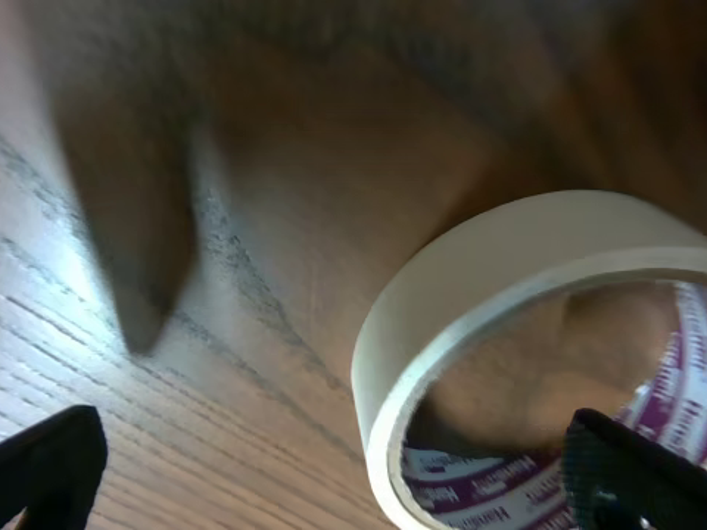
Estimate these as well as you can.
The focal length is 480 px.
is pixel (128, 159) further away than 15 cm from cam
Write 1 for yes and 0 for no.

0

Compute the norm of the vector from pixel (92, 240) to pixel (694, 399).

about 14.1 cm

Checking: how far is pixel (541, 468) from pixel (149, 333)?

about 11.3 cm

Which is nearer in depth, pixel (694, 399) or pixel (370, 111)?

pixel (370, 111)

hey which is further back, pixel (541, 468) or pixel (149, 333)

pixel (541, 468)

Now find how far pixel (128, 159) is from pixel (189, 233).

about 1.8 cm

